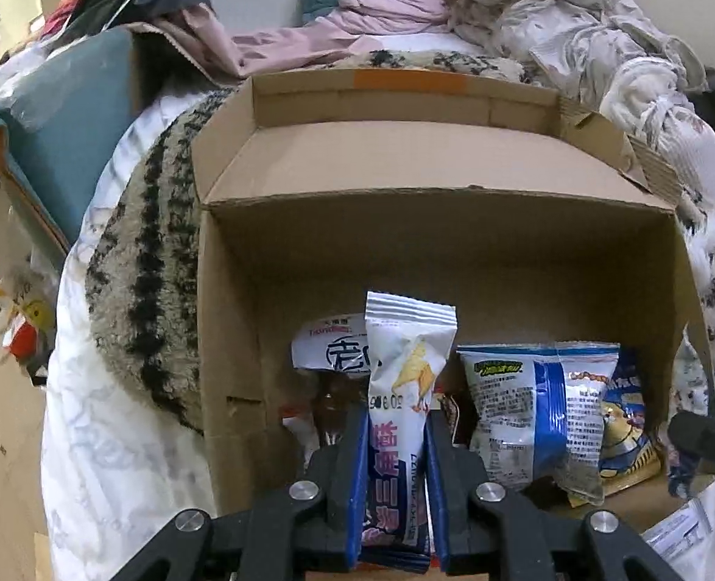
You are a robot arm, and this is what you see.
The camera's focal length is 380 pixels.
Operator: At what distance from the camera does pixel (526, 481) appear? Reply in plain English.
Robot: That's 0.182 metres.
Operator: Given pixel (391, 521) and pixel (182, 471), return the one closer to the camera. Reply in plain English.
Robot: The closer one is pixel (391, 521).
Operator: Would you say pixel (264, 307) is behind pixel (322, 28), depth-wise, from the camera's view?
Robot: Nope.
